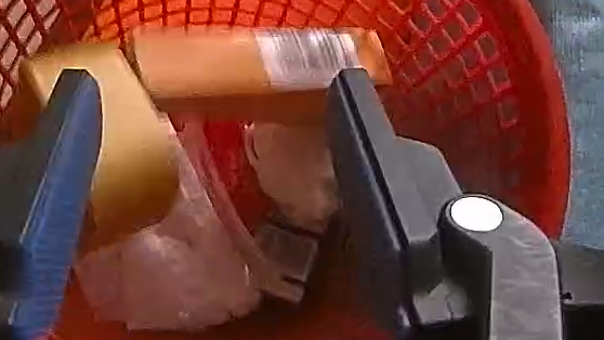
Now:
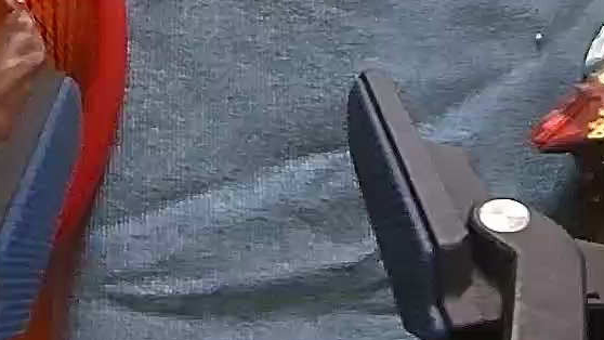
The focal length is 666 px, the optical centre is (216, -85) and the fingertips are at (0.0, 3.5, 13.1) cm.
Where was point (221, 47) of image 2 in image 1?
out of view
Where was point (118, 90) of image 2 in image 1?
[564, 202]
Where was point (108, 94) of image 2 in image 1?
[557, 205]
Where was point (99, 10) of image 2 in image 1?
[540, 120]
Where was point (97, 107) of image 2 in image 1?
[547, 215]
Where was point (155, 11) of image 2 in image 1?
[583, 134]
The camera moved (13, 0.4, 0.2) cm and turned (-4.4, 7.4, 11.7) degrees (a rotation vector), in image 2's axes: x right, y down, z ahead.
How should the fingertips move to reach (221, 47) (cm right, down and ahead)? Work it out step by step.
Same point in image 1: out of view, so can't triangulate
Estimated depth ≈ 20.9 cm
Right of the camera = (x - centre x) × depth / focal length = (221 - 216) × 20.9 / 666 = 0.2 cm
Down from the camera = (y - centre y) × depth / focal length = (47 - (-85)) × 20.9 / 666 = 4.1 cm
Offset = (right, down, depth) - fingertips = (0.2, 4.1, 20.9) - (0.0, 3.5, 13.1) = (0.2, 0.6, 7.8) cm
If I closed now, would that point be between the fingertips? no
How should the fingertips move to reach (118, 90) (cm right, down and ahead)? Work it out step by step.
Same point in image 1: (564, 202)
Lens distortion: too large to triangulate
Estimated depth ≈ 19.2 cm
Right of the camera ≈ -2.9 cm
Down from the camera ≈ 5.2 cm
Offset = (right, down, depth) - fingertips = (-2.9, 5.2, 19.2) - (0.0, 3.5, 13.1) = (-2.9, 1.7, 6.1) cm
If I closed now, would that point be between the fingertips? no
